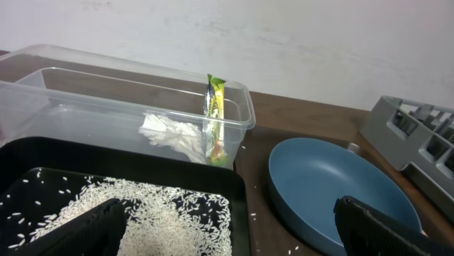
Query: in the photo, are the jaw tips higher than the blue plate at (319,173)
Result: no
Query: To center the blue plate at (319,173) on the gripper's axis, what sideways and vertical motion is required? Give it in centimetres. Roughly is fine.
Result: right by 15 centimetres; down by 16 centimetres
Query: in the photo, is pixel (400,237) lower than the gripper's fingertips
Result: yes
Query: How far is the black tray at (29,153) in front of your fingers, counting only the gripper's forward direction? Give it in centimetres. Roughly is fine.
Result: 15 centimetres
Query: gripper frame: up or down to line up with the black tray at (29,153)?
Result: down
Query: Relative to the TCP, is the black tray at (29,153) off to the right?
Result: no
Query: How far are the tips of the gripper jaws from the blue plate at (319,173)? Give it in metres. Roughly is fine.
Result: 0.33 metres
